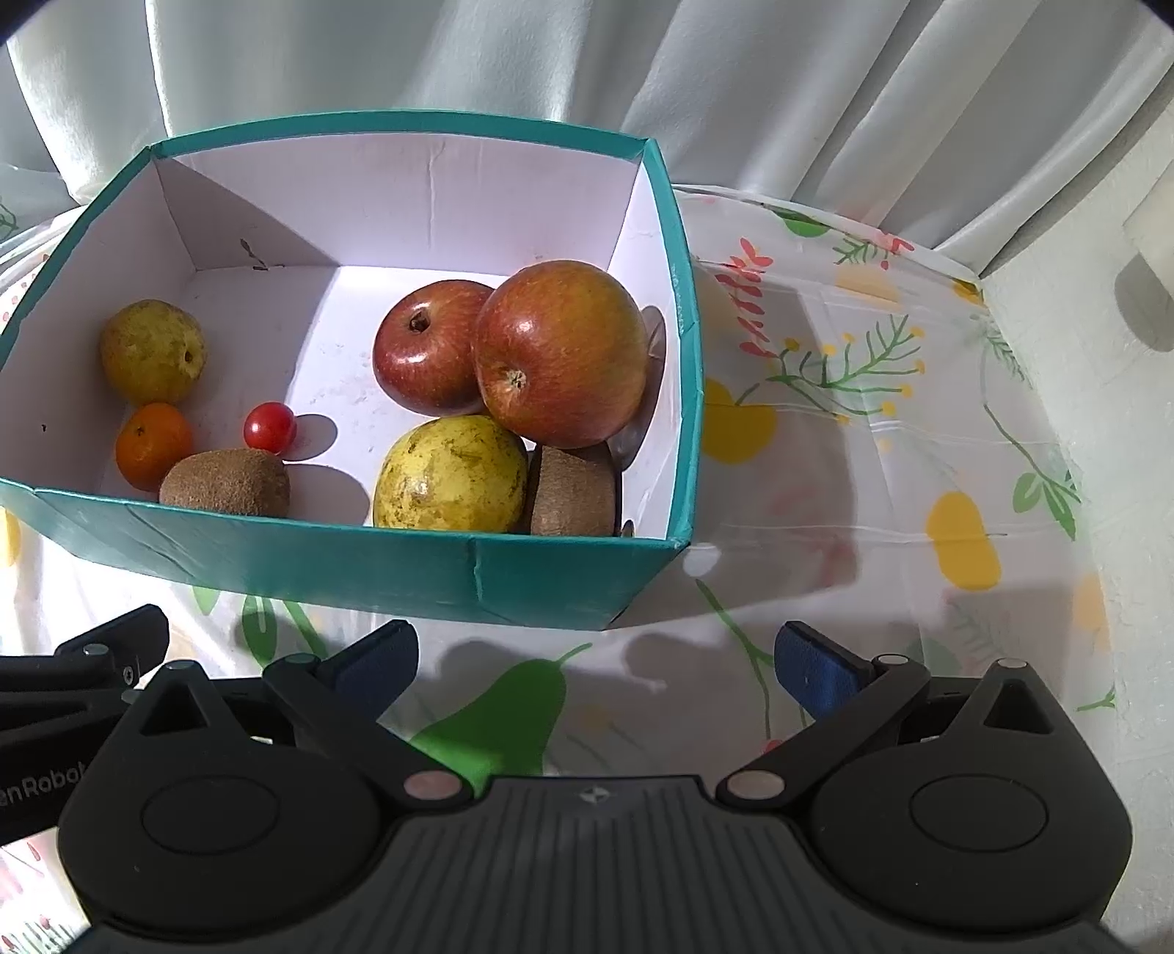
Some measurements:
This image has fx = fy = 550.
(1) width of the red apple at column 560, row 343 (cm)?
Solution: 6 cm
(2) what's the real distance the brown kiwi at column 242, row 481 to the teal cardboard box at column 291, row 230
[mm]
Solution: 170 mm
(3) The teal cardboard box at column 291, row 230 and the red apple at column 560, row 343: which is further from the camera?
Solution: the teal cardboard box
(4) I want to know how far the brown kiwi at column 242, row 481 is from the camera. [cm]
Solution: 19 cm
